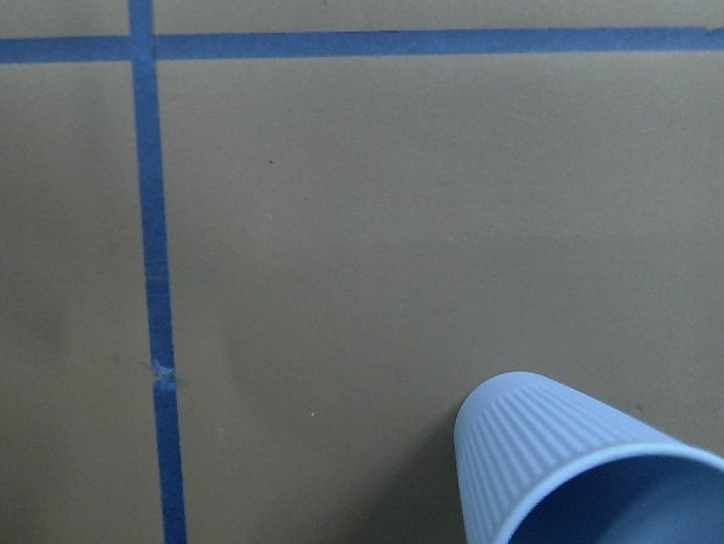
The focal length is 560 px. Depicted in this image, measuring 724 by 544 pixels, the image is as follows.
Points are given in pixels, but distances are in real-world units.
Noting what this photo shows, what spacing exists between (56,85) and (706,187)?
0.270 metres

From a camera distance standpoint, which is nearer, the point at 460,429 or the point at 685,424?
the point at 460,429

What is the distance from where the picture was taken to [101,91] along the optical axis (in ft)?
0.740

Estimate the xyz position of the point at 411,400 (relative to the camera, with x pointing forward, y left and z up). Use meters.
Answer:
(0.242, -0.021, -0.055)

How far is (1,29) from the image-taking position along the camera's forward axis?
0.222 m

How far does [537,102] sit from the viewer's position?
23.1 cm

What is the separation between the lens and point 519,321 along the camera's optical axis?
240 mm

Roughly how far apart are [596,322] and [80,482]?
231 millimetres

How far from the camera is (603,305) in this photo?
0.241 m

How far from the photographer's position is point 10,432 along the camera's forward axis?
0.238 metres

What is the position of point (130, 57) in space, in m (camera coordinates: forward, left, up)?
(0.225, 0.092, 0.085)

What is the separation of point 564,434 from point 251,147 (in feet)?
0.516

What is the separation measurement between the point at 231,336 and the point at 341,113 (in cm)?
10.3

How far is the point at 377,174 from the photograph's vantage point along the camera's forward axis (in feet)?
0.762

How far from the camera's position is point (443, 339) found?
24.0 centimetres

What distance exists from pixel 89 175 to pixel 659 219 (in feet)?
0.777

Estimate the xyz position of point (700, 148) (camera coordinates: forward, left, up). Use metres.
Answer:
(0.235, -0.143, 0.052)

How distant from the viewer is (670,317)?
0.242 m

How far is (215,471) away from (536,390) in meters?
0.139
